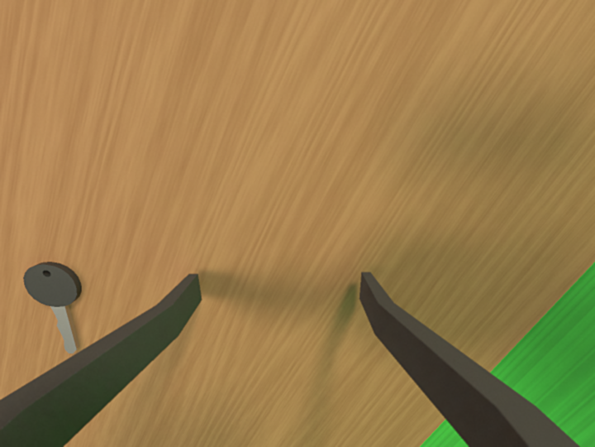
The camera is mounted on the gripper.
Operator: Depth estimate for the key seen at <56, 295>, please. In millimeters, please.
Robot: The z-distance from the camera to the key seen at <56, 295> is 124 mm.
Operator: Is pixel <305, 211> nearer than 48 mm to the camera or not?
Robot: no
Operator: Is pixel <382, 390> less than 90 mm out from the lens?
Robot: no
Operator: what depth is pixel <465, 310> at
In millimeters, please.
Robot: From where the picture was taken, pixel <465, 310> is about 142 mm away.
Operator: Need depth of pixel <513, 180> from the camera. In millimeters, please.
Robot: Relative to the camera, pixel <513, 180> sits at a depth of 118 mm.
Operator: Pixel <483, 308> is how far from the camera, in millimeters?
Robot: Pixel <483, 308> sits 142 mm from the camera.
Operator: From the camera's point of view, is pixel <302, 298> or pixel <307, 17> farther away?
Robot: Given pixel <307, 17> and pixel <302, 298>, the farther one from the lens is pixel <302, 298>.
